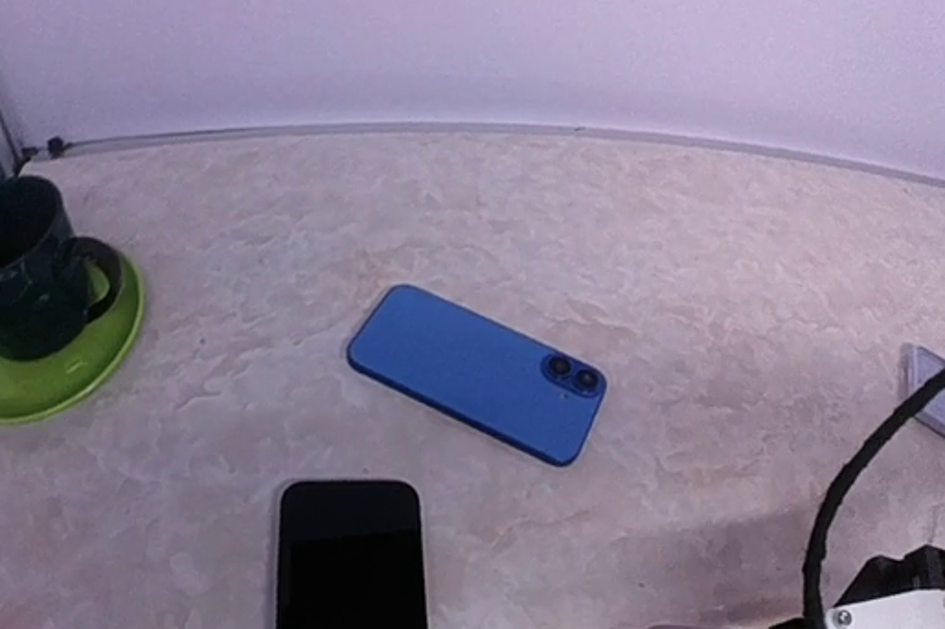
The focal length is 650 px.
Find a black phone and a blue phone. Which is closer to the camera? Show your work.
Black phone: at (352, 622), depth ≈ 29.3 cm
Blue phone: at (478, 372), depth ≈ 37.6 cm
Depths: 29.3 < 37.6
Answer: black phone
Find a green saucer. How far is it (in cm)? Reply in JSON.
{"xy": [15, 388], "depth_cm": 35.7}
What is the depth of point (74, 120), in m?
0.501
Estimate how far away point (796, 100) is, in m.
0.533
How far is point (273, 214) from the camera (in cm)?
45.0
